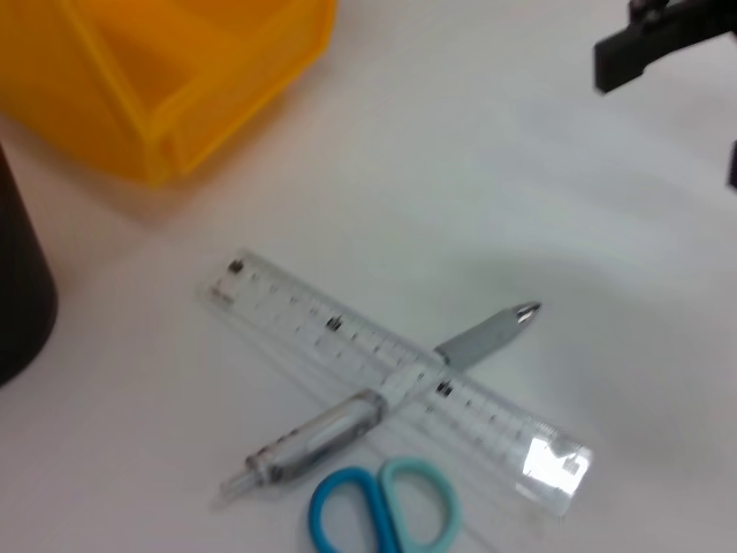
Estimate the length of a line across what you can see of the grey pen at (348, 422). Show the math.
Real span ≈ 14.9 cm
Edges: (221, 496), (536, 314)
Span in pixels = √((536 - 221)² + (496 - 314)²) = 364 px
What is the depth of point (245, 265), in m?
0.297
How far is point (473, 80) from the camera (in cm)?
39.2
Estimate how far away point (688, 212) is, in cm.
35.4
